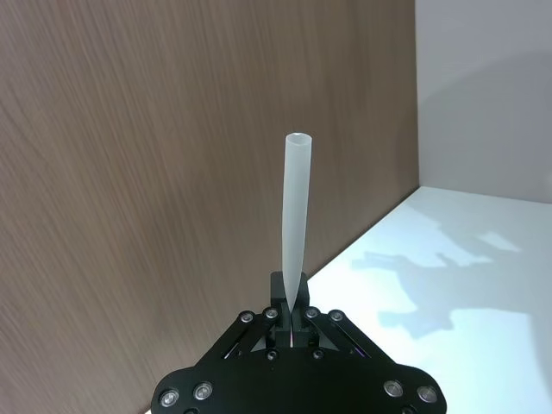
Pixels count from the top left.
Point (194,71) or point (61,91): which one is nearer the camera? Answer: Point (61,91)
depth from camera for point (354,392)
Give it in mm. Answer: 107 millimetres
Calculate the distance from point (364,64) to point (61,91). Give it in mm. Answer: 439 millimetres
For this image, determine the depth of point (364,64). Give it in mm. Answer: 543 millimetres
Work out how far point (309,276) is from the camera's viewpoint. Give it in mm. Answer: 554 millimetres
What is the Euclidean distance between point (354,392) and point (485,392), in mm? Answer: 310 millimetres
I'd like the distance from the camera to point (219,181). Give it in mm. Answer: 396 millimetres
